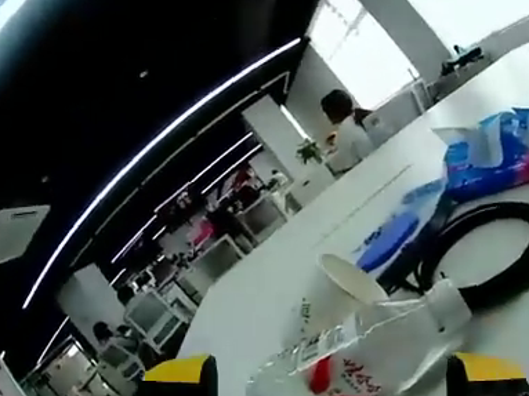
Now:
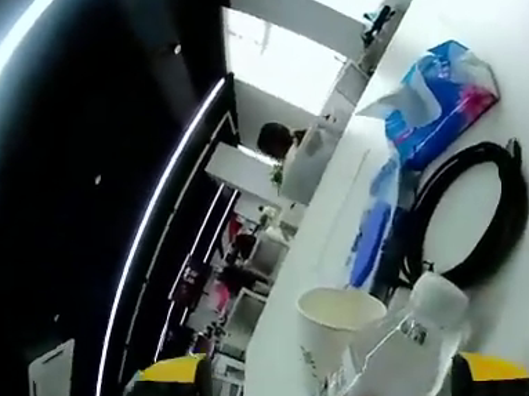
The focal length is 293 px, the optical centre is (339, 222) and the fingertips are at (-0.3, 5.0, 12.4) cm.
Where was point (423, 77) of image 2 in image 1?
[499, 128]
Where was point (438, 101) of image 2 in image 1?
[503, 153]
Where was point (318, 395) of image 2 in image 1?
[303, 346]
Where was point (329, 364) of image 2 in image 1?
[326, 322]
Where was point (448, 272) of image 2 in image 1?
[461, 288]
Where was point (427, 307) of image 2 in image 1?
[439, 305]
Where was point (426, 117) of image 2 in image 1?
[486, 161]
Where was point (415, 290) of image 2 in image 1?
[432, 289]
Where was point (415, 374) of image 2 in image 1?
[403, 360]
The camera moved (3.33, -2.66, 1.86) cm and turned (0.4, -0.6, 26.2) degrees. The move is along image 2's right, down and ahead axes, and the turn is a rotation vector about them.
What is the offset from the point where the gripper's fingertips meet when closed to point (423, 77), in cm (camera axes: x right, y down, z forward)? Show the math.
In image 1: (499, 128)
Lens distortion: too large to triangulate
Estimated depth ≈ 26.5 cm
Right of the camera ≈ 8.6 cm
Down from the camera ≈ -14.8 cm
Offset = (right, down, depth) - fingertips = (8.6, -14.8, 26.5) - (-0.3, 5.0, 12.4) = (8.9, -19.8, 14.1) cm
Would the fingertips close on that exact spot? no
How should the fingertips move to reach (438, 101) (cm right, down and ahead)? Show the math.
In image 1: (503, 153)
Lens distortion: too large to triangulate
Estimated depth ≈ 26.2 cm
Right of the camera ≈ 9.8 cm
Down from the camera ≈ -12.1 cm
Offset = (right, down, depth) - fingertips = (9.8, -12.1, 26.2) - (-0.3, 5.0, 12.4) = (10.1, -17.1, 13.8) cm
Would the fingertips close on that exact spot? no
